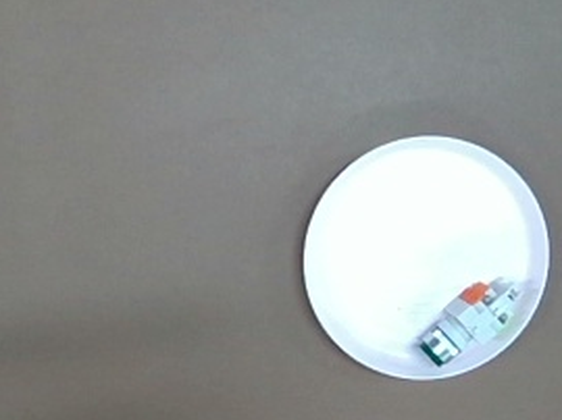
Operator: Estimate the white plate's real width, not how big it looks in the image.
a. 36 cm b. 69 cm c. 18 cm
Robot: c
